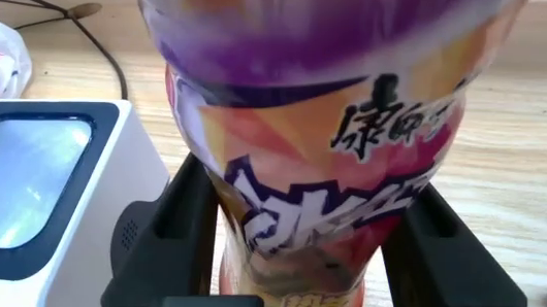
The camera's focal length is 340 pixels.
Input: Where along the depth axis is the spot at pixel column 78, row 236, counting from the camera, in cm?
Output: 14.0
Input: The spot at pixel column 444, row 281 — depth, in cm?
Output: 7.0
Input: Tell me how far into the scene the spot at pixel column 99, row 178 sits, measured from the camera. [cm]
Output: 15.3
